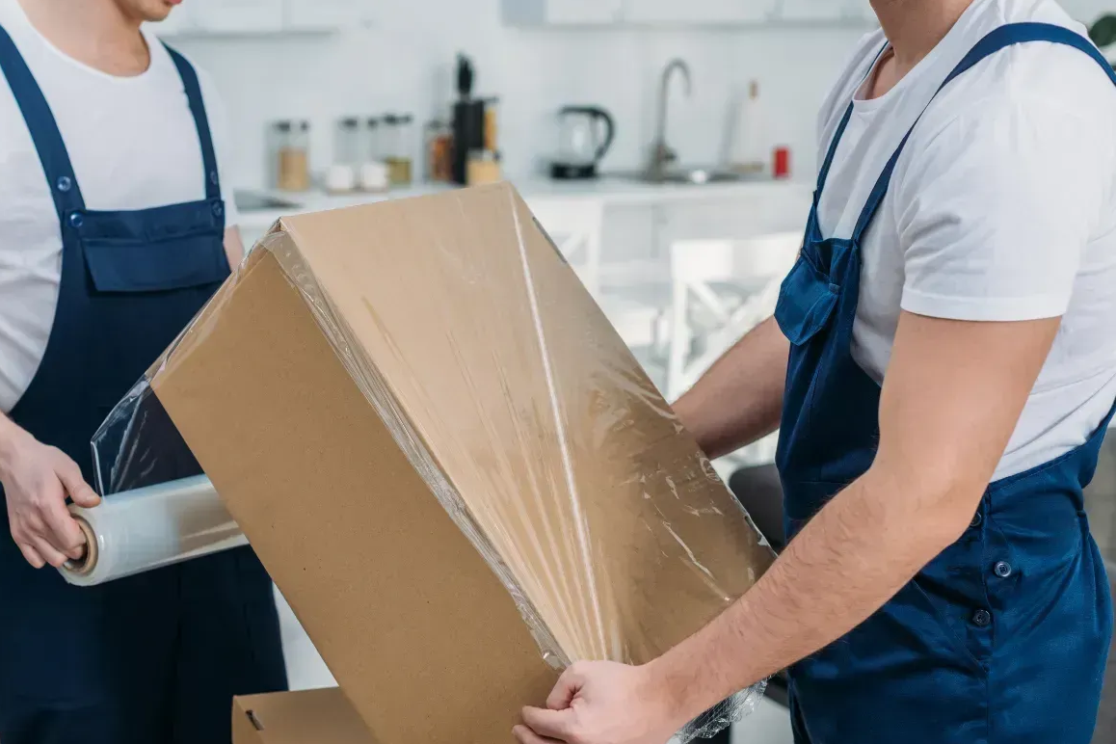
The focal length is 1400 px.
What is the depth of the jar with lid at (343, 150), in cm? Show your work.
Edge pixels: (354, 116), (338, 193)
Actual size ≈ 25.7 cm
Size in the image = √((354 - 338)² + (193 - 116)²) = 79 px
Depth = focal length × actual size / size in the image = 1400 × 25.7 / 79 = 455.4 cm
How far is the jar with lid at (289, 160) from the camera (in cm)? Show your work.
Edge pixels: (290, 119), (292, 192)
Actual size ≈ 22.8 cm
Size in the image = √((292 - 290)² + (192 - 119)²) = 73 px
Depth = focal length × actual size / size in the image = 1400 × 22.8 / 73 = 437.3 cm
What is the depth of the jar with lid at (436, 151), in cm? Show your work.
Edge pixels: (438, 119), (438, 181)
Actual size ≈ 20.5 cm
Size in the image = 181 - 119 = 62 px
Depth = focal length × actual size / size in the image = 1400 × 20.5 / 62 = 462.9 cm
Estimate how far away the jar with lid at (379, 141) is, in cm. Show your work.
Edge pixels: (375, 116), (379, 161)
Actual size ≈ 14.7 cm
Size in the image = √((379 - 375)² + (161 - 116)²) = 45 px
Depth = focal length × actual size / size in the image = 1400 × 14.7 / 45 = 457.3 cm
